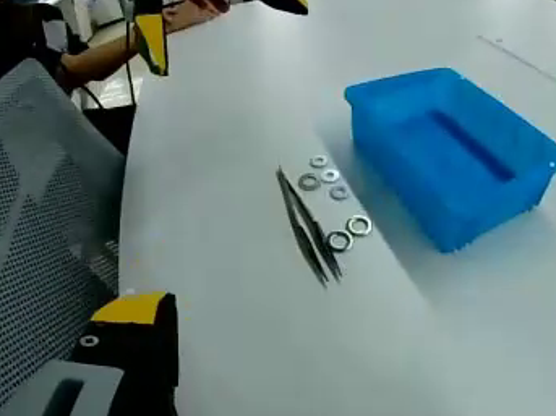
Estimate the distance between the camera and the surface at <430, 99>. Approximately 31.6 cm.
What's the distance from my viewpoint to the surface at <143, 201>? It's roughly 30.6 cm from the lens.
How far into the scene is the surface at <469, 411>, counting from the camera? It's about 14.6 cm away.
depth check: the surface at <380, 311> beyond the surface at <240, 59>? nope
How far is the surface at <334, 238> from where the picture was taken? Roughly 24.8 cm from the viewpoint.
